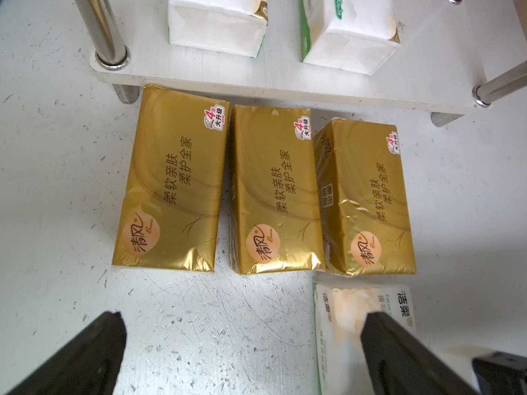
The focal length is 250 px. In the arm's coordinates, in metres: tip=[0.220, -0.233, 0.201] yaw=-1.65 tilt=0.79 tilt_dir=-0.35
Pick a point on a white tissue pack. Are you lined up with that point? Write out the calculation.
White tissue pack: pixel (216, 3)
Where the gripper would land if lowered vertically: (199, 282)
Gap right in the picture ≈ -0.007 m (measured parallel to the ground, though from here the point appears right of the landing spot)
Gap up in the picture ≈ 0.218 m
Picture right, in the arm's axes = (cos(yaw), sin(yaw)) = (cos(-1.65), sin(-1.65)) = (-0.079, -0.997)
Picture up, in the arm's axes = (-sin(yaw), cos(yaw)) = (0.997, -0.079)
Move = gap right × picture right + gap up × picture up = -0.007 × (-0.079, -0.997) + 0.218 × (0.997, -0.079) = (0.218, -0.010) m
Target = tip + move = (0.220, -0.233) + (0.218, -0.010) = (0.438, -0.243) m
Distance to move = √(0.218² + (-0.010)²) = 0.218 m
Lined up (within 0.02 m)? 0.218 ≥ 0.02, so no
